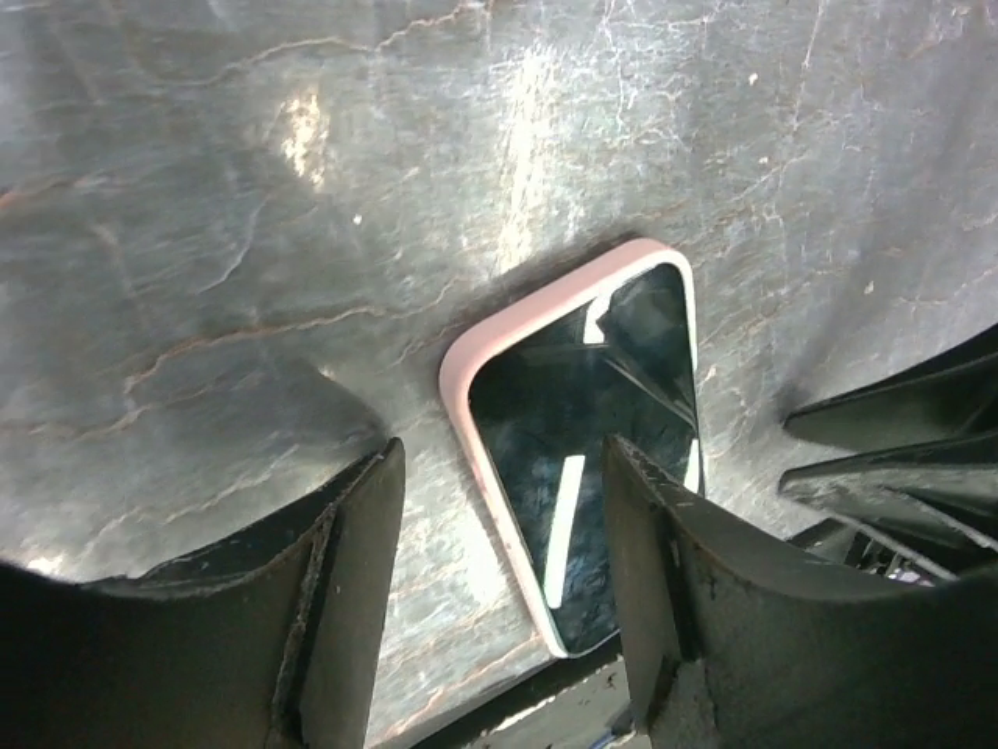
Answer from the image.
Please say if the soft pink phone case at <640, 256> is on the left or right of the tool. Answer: Confirmed: right.
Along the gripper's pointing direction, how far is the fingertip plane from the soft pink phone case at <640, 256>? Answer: About 0.042 metres, forward only.
